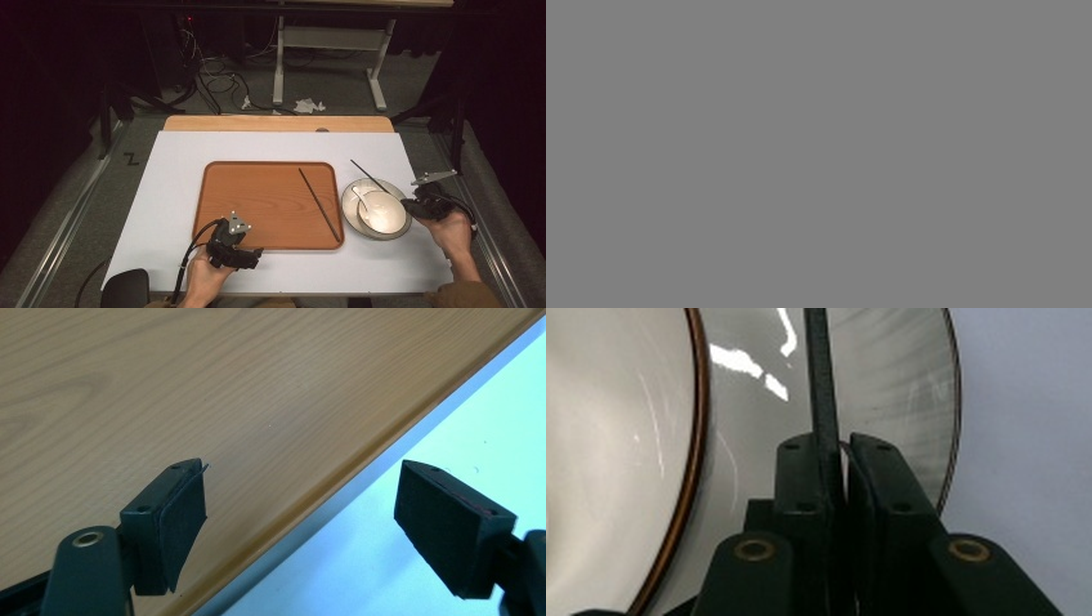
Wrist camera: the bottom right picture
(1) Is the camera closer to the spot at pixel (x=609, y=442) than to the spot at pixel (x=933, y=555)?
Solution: Nope.
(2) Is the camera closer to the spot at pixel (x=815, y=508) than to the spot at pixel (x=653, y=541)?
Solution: Yep.
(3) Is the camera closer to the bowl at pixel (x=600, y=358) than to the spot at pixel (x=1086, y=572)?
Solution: Yep.
